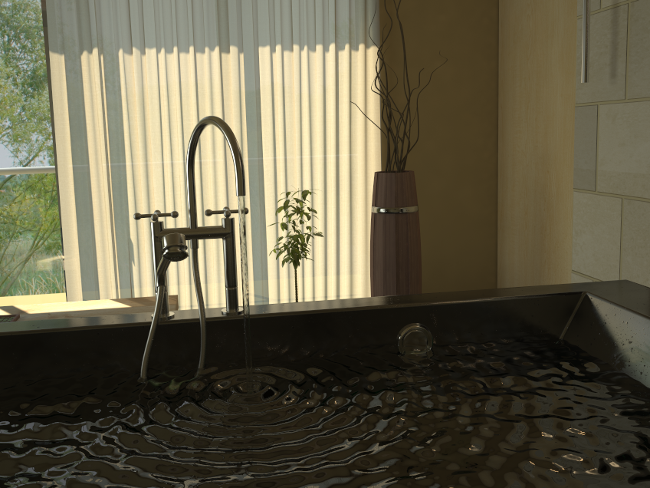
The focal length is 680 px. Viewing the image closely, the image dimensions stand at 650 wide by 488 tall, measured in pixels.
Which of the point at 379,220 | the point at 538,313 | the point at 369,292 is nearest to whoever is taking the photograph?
the point at 538,313

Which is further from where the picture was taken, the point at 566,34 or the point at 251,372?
the point at 566,34

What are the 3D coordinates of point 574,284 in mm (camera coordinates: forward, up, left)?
(1803, -105, -651)

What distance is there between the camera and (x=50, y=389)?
1461mm

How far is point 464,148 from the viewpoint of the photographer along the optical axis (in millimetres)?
3924

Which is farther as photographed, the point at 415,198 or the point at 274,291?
the point at 274,291

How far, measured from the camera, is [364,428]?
1.24 meters

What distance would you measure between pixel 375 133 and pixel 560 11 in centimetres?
111

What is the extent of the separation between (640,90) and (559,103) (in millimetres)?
1132

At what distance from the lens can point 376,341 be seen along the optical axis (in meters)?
1.65

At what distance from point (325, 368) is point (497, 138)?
2.74 meters

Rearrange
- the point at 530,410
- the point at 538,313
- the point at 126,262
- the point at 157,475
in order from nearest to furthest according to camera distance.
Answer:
the point at 157,475
the point at 530,410
the point at 538,313
the point at 126,262

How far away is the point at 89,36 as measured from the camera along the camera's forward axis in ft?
11.3

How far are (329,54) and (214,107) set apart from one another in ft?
2.24

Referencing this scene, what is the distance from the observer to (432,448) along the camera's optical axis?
114 centimetres

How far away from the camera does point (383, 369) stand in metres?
1.54

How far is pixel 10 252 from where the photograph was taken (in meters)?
3.74

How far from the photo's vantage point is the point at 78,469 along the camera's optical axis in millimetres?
1108

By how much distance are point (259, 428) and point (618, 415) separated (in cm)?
66

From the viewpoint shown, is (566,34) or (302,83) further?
(302,83)

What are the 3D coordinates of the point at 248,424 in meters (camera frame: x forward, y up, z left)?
(1.27, -0.34, 0.14)

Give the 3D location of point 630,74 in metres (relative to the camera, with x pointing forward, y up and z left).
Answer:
(2.18, 0.54, -0.97)

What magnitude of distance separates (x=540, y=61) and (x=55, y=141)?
2.59m
